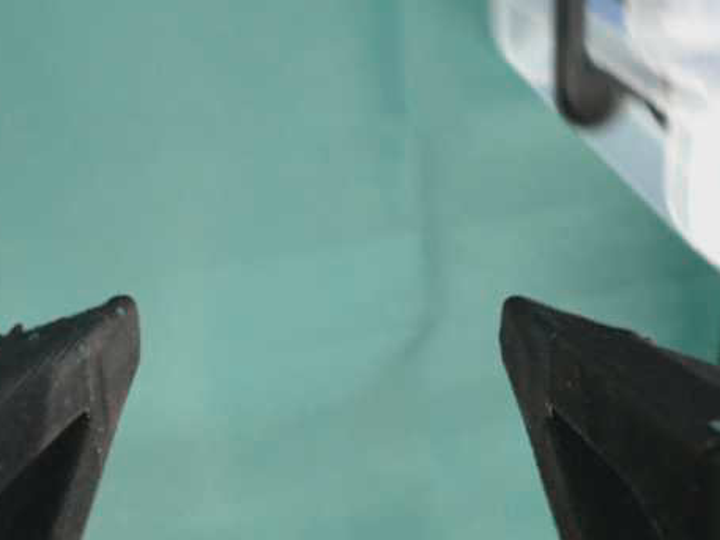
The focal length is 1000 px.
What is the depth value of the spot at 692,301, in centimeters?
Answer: Maybe 45.2 centimeters.
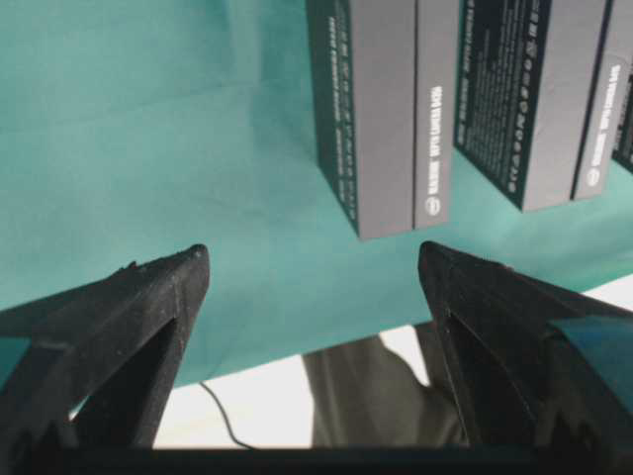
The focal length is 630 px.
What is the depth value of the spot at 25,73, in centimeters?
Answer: Maybe 33.3 centimeters.
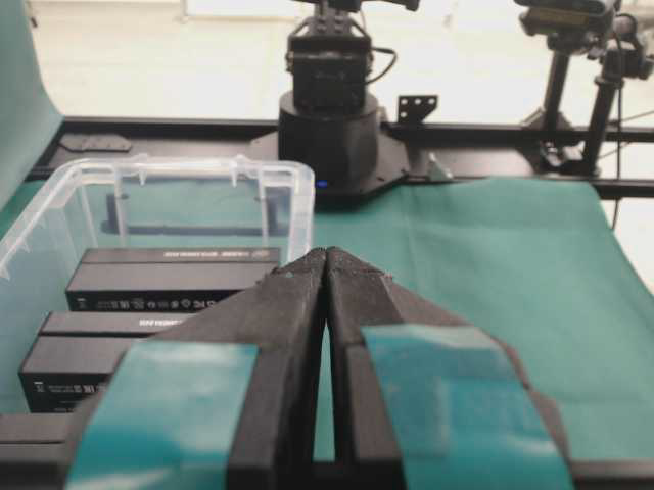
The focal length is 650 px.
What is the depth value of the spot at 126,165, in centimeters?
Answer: Maybe 50.4 centimeters.
